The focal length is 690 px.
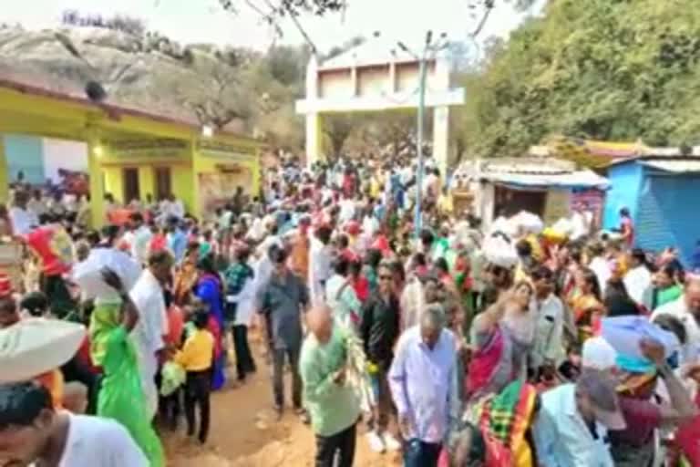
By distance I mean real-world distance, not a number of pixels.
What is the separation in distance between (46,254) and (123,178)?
1251cm

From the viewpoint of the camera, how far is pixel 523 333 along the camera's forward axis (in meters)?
5.07

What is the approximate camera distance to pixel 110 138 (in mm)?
19391

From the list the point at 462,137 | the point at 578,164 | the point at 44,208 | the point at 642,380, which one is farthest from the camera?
the point at 462,137

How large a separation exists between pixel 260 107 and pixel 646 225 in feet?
105

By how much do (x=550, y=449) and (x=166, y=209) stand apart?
45.9 feet

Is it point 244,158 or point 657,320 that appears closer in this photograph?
point 657,320

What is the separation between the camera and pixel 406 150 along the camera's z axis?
40.7m

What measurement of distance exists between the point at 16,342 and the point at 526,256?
19.8 ft

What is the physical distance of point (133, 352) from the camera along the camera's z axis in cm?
413

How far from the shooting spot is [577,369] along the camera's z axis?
5.05 m

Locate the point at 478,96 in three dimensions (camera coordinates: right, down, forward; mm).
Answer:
(4717, -5053, 25438)

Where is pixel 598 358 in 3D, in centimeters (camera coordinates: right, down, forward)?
(122, 61, 339)

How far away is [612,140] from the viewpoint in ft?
69.1

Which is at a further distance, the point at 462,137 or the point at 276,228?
the point at 462,137

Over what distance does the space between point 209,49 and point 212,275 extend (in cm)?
5699

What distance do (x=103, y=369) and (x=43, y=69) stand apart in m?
43.7

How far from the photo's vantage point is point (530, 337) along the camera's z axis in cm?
512

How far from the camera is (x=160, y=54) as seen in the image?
52.5 meters

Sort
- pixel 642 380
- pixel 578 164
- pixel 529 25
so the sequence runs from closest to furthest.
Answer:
pixel 642 380 < pixel 578 164 < pixel 529 25

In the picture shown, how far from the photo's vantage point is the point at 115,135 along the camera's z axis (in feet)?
62.9

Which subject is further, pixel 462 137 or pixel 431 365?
pixel 462 137

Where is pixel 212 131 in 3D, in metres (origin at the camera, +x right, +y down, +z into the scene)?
(-3.86, -2.86, 19.45)
